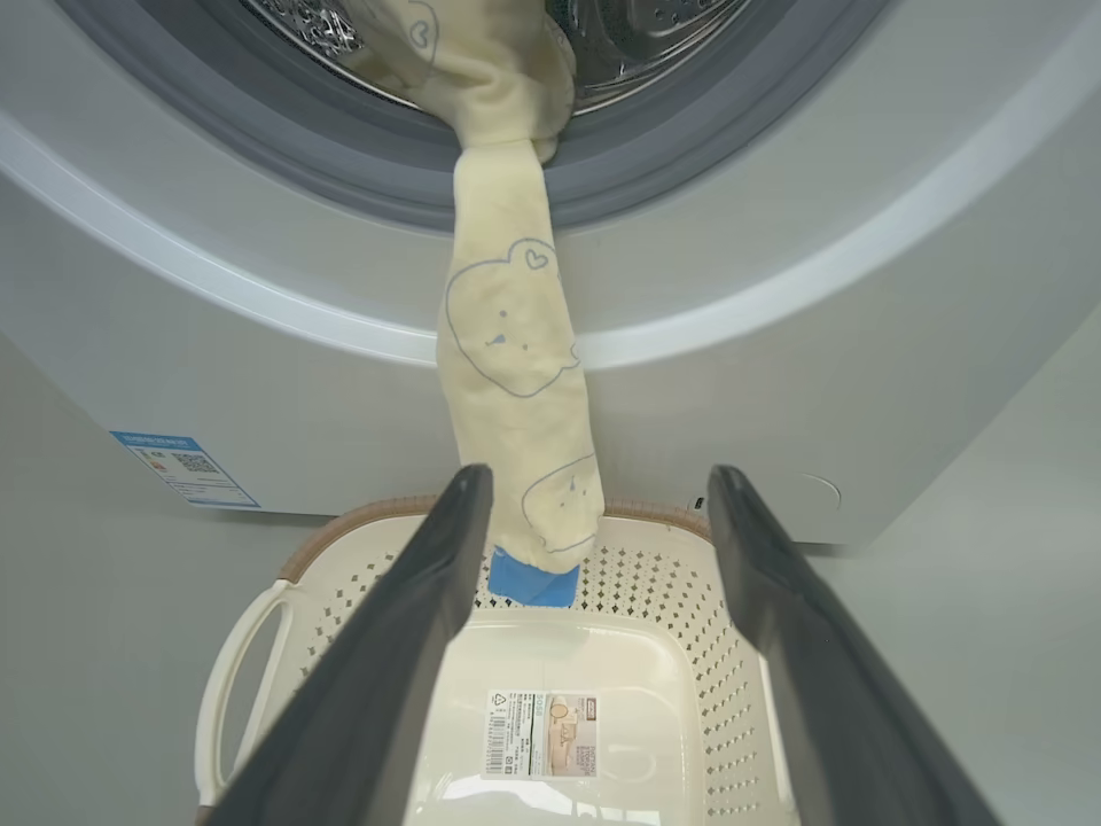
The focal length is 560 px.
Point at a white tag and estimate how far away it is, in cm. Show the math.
Pixel: (541, 732)
Edge pixels: (485, 733), (598, 736)
Size in the image = sqrt((598 - 485)^2 + (736 - 733)^2) = 113 px
True size: about 7.7 cm
Distance = focal length * true size / size in the image = 560 * 7.7 / 113 = 38.2 cm
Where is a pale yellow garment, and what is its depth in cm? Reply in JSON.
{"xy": [476, 55], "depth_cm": 23.6}
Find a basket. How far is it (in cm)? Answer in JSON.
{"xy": [643, 649], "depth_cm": 42.7}
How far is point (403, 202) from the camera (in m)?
0.256
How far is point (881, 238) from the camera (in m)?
0.242
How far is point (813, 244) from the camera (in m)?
0.257
